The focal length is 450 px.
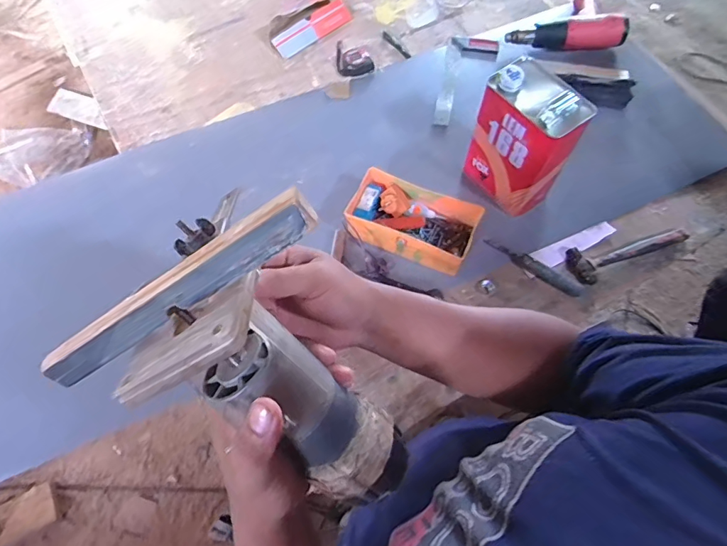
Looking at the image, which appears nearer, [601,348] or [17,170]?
[601,348]

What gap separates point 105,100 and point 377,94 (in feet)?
2.17

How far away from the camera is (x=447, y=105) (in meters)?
1.08

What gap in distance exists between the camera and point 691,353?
13.33 inches

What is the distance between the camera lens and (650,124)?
1054mm

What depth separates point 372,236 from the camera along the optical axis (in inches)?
34.76

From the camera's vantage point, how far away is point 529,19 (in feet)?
3.83

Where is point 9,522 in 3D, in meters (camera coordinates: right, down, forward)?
(-1.105, 0.777, 1.420)

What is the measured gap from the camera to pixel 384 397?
826 millimetres

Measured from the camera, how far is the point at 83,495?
1474 mm

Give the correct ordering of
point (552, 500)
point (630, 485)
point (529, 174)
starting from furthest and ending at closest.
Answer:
point (529, 174) > point (552, 500) > point (630, 485)

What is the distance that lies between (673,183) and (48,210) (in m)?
1.49

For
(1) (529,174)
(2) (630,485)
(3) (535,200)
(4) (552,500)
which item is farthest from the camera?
(3) (535,200)

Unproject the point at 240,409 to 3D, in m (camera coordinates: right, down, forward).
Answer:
(-0.074, 0.082, 0.274)

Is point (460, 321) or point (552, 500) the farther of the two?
point (460, 321)

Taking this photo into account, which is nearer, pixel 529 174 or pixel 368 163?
pixel 529 174

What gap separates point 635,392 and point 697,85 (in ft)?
8.39

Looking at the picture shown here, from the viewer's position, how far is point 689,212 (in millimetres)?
954

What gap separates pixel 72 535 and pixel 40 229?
99.0cm

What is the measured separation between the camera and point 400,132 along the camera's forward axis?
3.507ft

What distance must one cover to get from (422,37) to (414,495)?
1169mm

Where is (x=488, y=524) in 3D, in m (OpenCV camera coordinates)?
(0.087, 0.175, 0.318)

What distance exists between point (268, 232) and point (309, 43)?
3.711 ft
